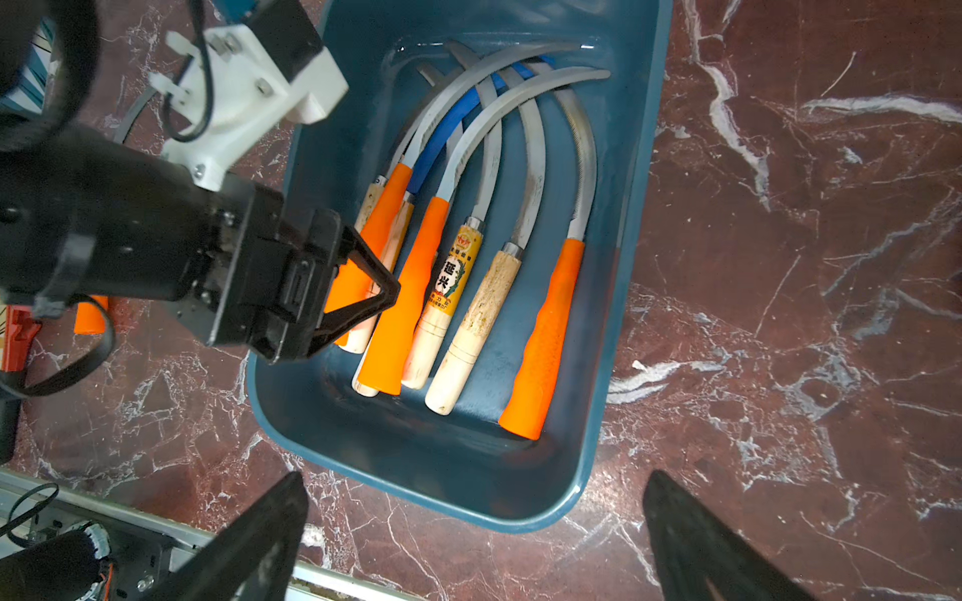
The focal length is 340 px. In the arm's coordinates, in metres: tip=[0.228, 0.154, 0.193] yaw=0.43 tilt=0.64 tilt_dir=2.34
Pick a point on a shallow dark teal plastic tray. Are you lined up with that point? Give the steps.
Shallow dark teal plastic tray: pixel (290, 410)
Spot straight below the gripper: (526, 400)
Error right in the picture: about -0.178 m
Error up in the picture: about -0.012 m
Picture right, in the arm's axes = (cos(yaw), sin(yaw)) = (cos(0.43), sin(0.43)) = (0.909, 0.417)
Picture up, in the arm's axes = (-sin(yaw), cos(yaw)) = (-0.417, 0.909)
Move = error right * picture right + error up * picture up = -0.178 * (0.909, 0.417) + (-0.012) * (-0.417, 0.909) = (-0.157, -0.085) m
Target = tip + move = (0.228, 0.154) + (-0.157, -0.085) = (0.071, 0.069) m
Distance to move = sqrt((-0.157)^2 + (-0.085)^2) = 0.179 m
Lined up (within 0.02 m)? 0.179 >= 0.02, so no
